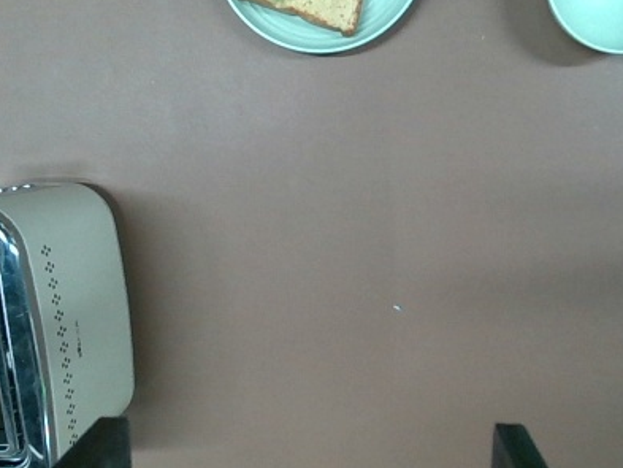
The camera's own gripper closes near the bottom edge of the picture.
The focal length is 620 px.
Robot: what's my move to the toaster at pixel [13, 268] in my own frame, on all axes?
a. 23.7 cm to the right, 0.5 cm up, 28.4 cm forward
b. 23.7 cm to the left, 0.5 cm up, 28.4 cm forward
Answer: b
